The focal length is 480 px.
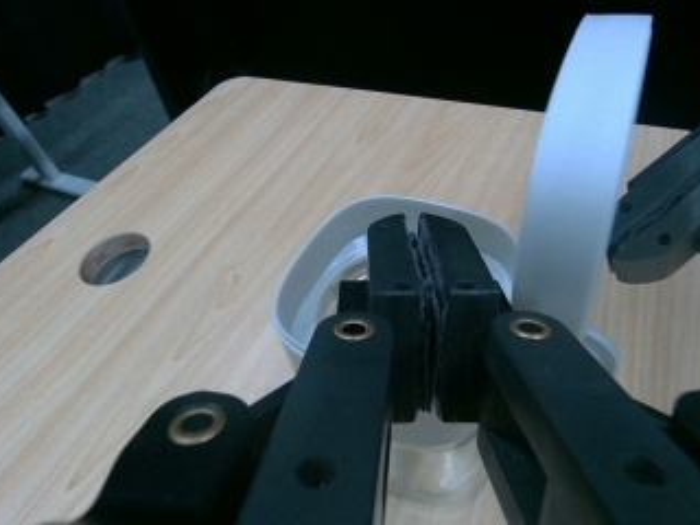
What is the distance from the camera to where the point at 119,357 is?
0.914 feet

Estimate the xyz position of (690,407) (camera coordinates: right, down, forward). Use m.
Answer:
(0.043, 0.018, 0.057)

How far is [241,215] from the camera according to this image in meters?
0.346

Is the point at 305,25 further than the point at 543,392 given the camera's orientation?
Yes

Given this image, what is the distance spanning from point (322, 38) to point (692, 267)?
716mm

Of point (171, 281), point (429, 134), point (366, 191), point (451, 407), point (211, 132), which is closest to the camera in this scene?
point (451, 407)

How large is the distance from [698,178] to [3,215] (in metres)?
1.830

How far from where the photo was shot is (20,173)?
167.7cm

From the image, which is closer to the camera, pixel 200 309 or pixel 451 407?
pixel 451 407

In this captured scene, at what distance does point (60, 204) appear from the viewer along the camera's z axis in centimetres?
152.0

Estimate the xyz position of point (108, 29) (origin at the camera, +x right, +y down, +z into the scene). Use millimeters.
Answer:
(-909, -880, 1837)

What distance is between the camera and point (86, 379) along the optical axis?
10.73 inches

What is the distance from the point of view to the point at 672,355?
0.225 meters

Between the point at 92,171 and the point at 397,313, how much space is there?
173.2cm

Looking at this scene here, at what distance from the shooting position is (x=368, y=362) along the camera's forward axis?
0.068 m

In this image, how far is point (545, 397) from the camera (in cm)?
5.9

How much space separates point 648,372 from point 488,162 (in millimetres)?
183

